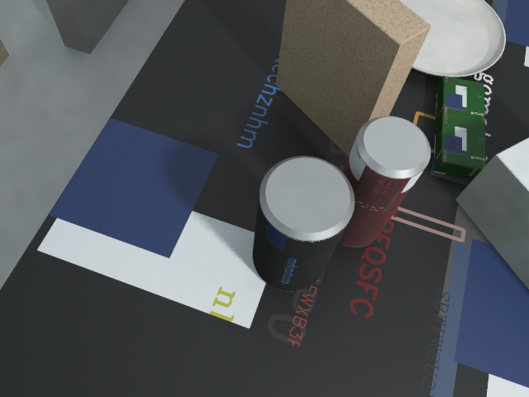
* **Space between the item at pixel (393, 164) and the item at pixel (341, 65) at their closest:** 0.043 meters
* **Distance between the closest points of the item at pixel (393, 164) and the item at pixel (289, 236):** 0.012 meters
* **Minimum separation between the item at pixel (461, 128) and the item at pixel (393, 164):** 0.080 meters
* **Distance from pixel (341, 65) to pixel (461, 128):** 0.159 meters
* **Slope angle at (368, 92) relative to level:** 90°
